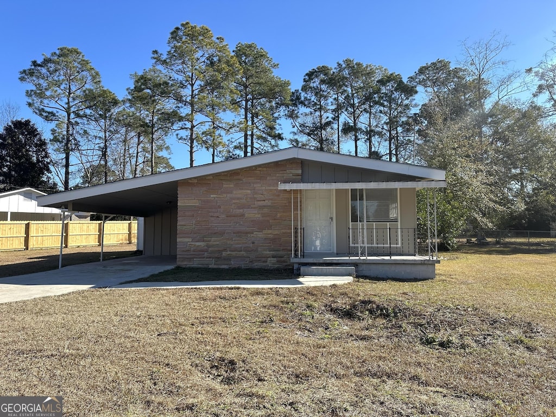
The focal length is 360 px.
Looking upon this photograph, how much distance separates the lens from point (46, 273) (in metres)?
10.3

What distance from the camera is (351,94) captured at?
29203 mm

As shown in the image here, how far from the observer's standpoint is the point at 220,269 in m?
10.1

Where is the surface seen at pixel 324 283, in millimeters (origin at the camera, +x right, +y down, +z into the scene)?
(1031, 1670, 7926)

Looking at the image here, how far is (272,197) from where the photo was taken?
33.4 ft

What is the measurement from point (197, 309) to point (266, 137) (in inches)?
874

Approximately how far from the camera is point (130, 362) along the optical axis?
3.52 m

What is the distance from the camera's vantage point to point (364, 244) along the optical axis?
34.0ft

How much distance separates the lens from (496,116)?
23.6m

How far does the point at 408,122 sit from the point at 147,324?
28652 millimetres

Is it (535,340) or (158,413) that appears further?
(535,340)

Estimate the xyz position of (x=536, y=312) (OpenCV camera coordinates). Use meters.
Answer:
(4.03, 1.62, 5.56)

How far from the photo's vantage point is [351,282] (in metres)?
8.20

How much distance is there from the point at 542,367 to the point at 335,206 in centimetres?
714

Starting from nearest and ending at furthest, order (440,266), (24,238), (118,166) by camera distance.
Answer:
1. (440,266)
2. (24,238)
3. (118,166)

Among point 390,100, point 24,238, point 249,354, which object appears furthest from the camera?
point 390,100

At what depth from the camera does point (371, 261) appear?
9.12m

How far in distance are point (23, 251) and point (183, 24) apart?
16.4 meters

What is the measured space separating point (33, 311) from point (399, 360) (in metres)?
5.47

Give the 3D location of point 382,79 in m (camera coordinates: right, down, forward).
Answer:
(8.46, -10.49, 28.91)

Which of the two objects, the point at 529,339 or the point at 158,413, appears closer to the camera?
the point at 158,413

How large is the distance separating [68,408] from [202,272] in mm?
6860
